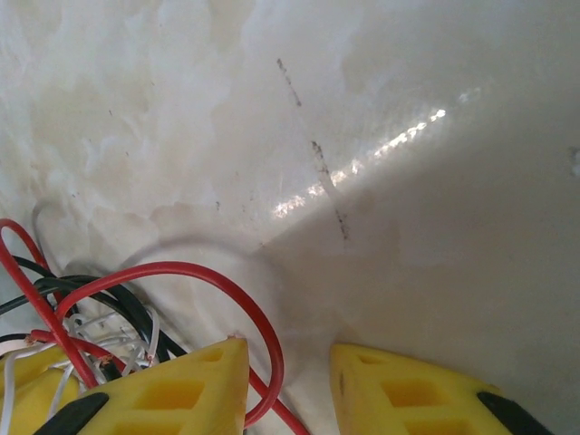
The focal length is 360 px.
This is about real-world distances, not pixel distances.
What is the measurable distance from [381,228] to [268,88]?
3.5 cm

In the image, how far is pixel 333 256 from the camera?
0.253 ft

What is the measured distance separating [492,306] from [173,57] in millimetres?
82

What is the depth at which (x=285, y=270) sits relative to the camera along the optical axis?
86mm

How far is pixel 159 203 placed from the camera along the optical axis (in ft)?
0.331

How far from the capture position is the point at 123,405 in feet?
0.197

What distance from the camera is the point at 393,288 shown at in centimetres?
7.2

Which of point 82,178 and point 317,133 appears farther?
point 82,178

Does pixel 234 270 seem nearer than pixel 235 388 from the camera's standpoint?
No

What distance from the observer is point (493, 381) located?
0.227 feet

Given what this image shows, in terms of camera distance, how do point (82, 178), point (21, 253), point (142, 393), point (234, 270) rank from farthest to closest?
1. point (21, 253)
2. point (82, 178)
3. point (234, 270)
4. point (142, 393)

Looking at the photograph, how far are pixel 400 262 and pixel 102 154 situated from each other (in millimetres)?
90

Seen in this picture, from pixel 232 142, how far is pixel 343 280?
1.53 inches

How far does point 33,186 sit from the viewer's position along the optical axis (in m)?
0.137

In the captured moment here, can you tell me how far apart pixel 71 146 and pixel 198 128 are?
0.057 metres

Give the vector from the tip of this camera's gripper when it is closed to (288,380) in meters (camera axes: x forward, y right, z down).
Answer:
(0.009, -0.001, 0.011)

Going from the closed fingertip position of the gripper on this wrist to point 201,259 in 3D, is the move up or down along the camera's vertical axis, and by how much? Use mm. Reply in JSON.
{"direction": "up", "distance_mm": 24}

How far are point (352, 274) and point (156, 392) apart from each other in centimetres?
4.6

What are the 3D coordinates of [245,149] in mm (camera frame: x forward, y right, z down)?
(78, -10, -16)

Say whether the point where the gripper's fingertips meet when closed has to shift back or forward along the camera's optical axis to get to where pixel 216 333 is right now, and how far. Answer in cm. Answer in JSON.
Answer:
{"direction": "forward", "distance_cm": 1.9}

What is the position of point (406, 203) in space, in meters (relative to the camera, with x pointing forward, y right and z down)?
(0.064, 0.021, -0.003)

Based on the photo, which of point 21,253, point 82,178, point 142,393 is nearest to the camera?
point 142,393

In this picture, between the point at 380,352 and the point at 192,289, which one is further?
the point at 192,289

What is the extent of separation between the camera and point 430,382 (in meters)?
0.069

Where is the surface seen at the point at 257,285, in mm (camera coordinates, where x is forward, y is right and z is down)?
(93, -8, 17)

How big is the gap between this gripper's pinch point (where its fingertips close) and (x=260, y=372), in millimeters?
21

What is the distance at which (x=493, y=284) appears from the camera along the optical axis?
6.2 centimetres
